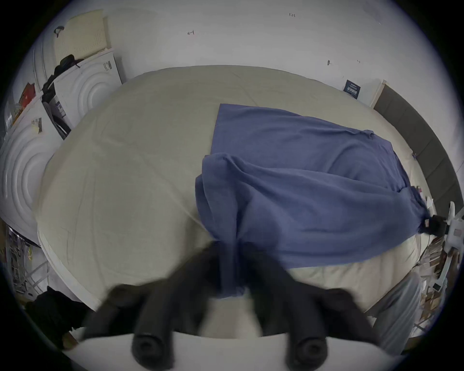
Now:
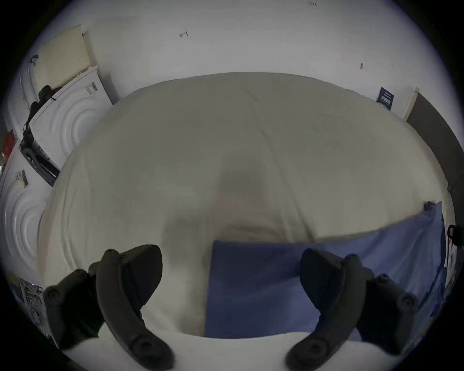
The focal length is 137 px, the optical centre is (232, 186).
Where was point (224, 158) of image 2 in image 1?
[224, 93]
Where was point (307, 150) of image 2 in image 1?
[263, 94]
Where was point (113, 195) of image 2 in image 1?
[159, 106]
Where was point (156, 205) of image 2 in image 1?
[192, 104]
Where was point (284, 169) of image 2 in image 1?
[250, 97]
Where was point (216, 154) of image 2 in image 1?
[220, 92]
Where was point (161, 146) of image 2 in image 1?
[189, 91]
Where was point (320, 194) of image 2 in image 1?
[266, 103]
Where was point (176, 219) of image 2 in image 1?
[203, 105]
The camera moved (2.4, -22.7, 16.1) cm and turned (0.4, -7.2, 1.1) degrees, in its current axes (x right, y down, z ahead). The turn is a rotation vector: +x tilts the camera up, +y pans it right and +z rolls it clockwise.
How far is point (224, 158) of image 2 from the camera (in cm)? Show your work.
Same point in image 1: (224, 93)
Lens distortion: too large to triangulate
Estimated depth ≈ 17.6 cm
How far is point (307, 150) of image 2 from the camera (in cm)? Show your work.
Same point in image 1: (263, 94)
Lens distortion: too large to triangulate
Estimated depth ≈ 17.4 cm
